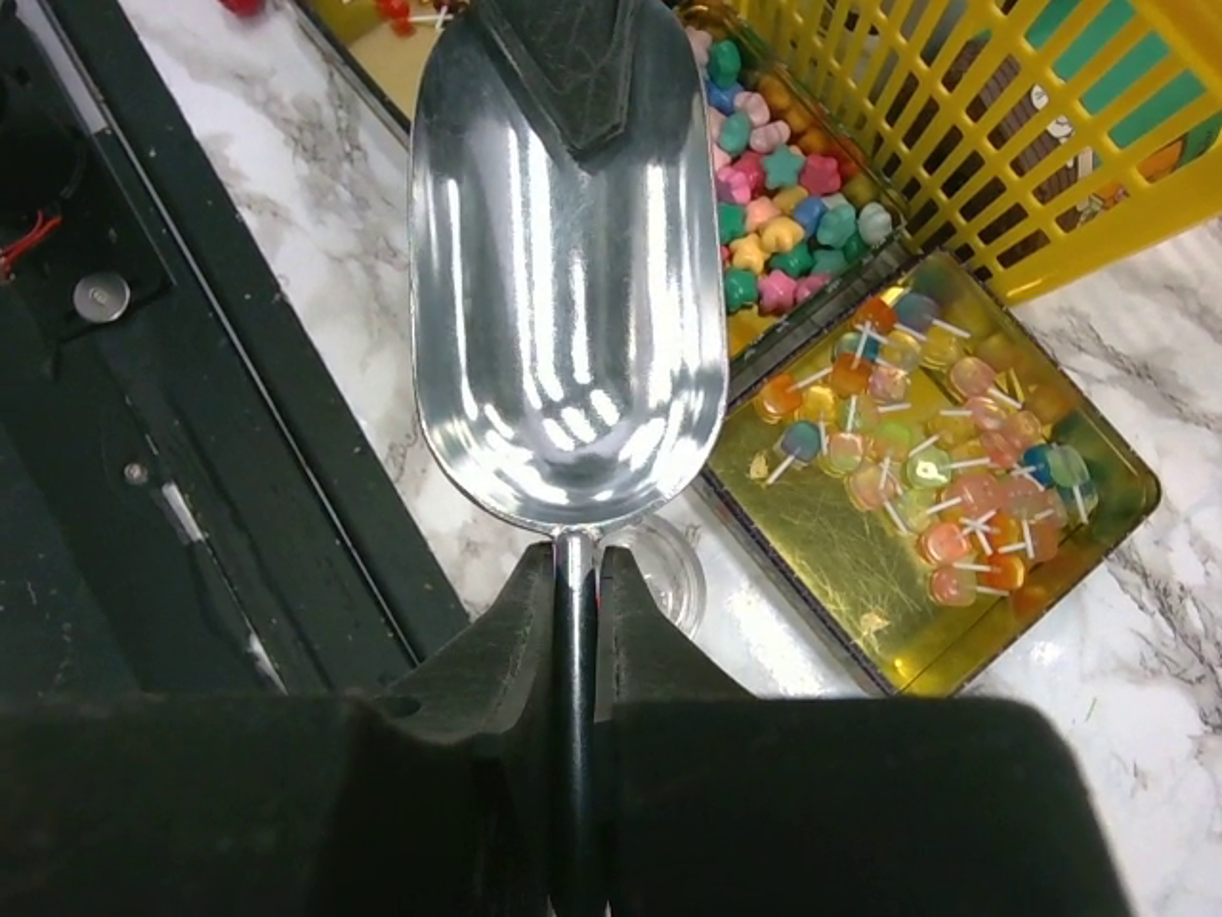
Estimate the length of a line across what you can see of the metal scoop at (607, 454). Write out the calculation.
Actual span ≈ 4.8 cm
Edges: (438, 458), (707, 452)
Span in the image = √((707 − 438)² + (458 − 452)²) = 269 px
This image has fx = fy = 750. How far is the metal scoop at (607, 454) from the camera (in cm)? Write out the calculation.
Depth = focal length × actual span ÷ span in the image = 750 × 4.8 ÷ 269 = 13.4 cm
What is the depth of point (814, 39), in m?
0.376
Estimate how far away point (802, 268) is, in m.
0.414
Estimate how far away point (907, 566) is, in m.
0.400
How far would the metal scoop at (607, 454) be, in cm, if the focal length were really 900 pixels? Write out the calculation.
Depth = focal length × actual span ÷ span in the image = 900 × 4.8 ÷ 269 = 16.1 cm
